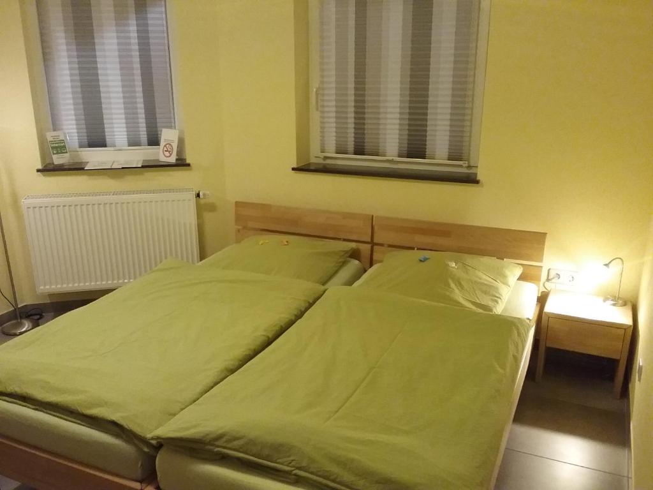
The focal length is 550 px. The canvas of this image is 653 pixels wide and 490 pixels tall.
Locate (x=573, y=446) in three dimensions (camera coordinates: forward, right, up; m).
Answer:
(2.39, 1.07, -0.87)

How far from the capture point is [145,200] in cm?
360

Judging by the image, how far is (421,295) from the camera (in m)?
2.71

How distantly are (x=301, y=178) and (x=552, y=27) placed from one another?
167cm

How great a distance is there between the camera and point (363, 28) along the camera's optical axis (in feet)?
11.1

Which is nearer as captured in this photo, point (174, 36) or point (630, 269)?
point (630, 269)

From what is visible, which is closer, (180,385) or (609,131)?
(180,385)

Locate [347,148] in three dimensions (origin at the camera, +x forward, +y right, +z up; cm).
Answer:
(364, 14, 63)

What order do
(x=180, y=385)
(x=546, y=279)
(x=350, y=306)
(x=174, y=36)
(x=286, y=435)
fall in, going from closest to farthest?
(x=286, y=435), (x=180, y=385), (x=350, y=306), (x=546, y=279), (x=174, y=36)

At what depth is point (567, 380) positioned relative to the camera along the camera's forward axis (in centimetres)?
291

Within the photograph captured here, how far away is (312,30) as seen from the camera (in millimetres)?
3514

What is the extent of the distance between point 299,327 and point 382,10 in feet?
6.68

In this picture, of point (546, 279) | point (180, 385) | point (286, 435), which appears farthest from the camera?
point (546, 279)

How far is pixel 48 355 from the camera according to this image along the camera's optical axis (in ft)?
7.10

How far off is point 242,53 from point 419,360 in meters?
2.37

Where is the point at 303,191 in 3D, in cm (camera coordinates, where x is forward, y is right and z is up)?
(362, -15, 35)

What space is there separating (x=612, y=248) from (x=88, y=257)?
3.14 meters

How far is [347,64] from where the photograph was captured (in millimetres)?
3482

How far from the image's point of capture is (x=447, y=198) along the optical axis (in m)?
3.22

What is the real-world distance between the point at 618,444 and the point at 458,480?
1.30m

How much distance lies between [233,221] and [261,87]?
95 centimetres

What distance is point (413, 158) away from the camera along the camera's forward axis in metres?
3.45

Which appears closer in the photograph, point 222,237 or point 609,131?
point 609,131
